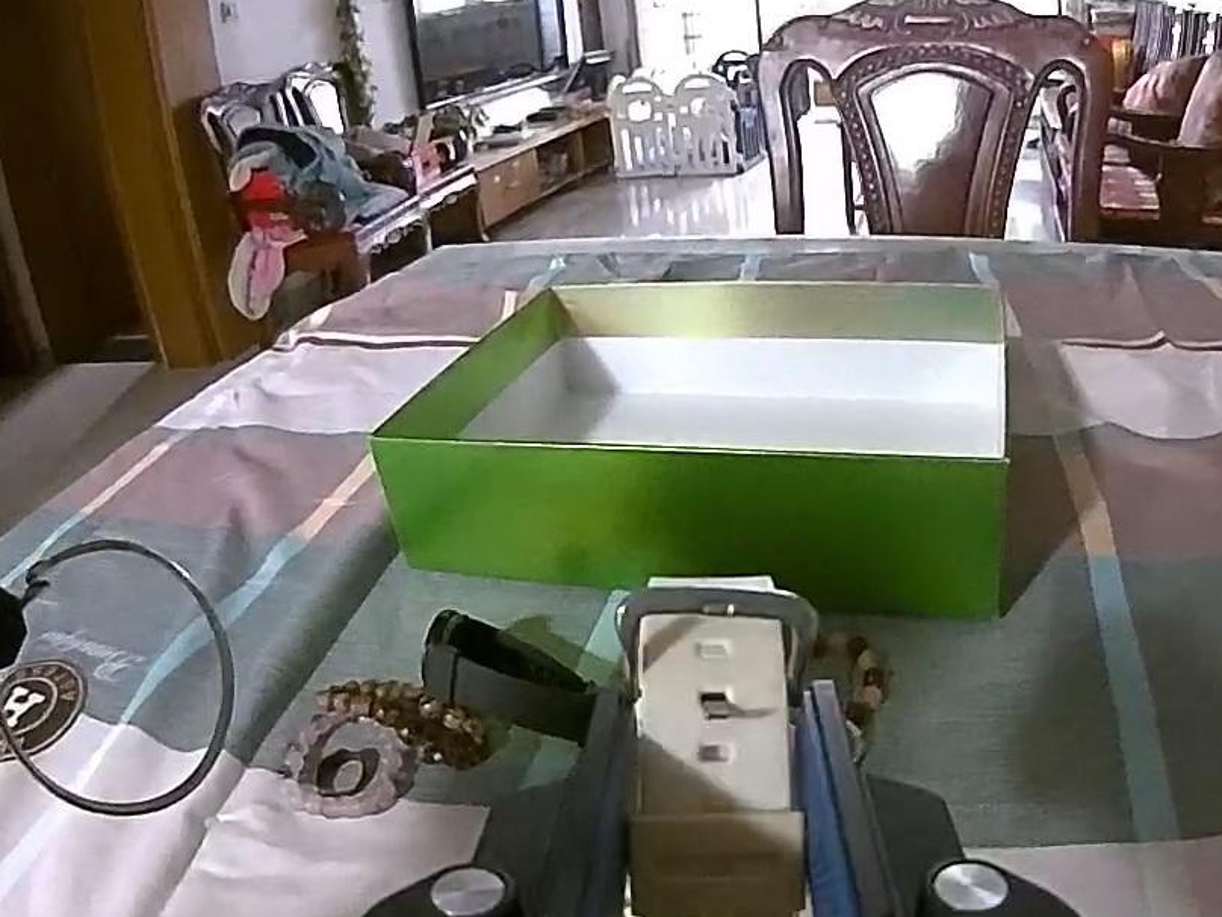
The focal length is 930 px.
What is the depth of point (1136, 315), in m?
0.638
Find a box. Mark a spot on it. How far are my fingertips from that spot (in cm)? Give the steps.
Where the fingertips would meet: at (729, 733), depth ≈ 12.9 cm
Box: at (587, 459), depth ≈ 36.7 cm
Forward = object depth - fingertip depth = 36.7 - 12.9 = 23.8 cm
Right of the fingertips ≈ -5.4 cm
Down from the fingertips ≈ -4.3 cm
Straight-line distance = √(forward² + right² + down²) = √(23.8² + (-5.4)² + (-4.3)²) = 24.8 cm
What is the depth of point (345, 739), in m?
0.329
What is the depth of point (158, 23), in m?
2.533
